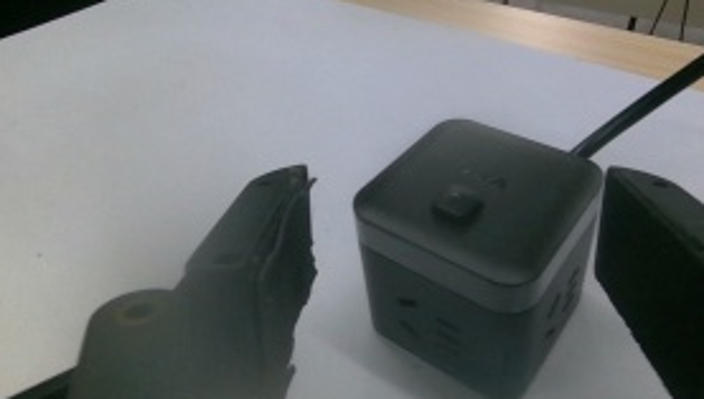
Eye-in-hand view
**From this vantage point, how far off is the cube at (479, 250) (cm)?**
14.3

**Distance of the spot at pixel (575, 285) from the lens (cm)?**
17.5

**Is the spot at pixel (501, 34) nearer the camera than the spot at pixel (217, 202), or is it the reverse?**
spot at pixel (217, 202)

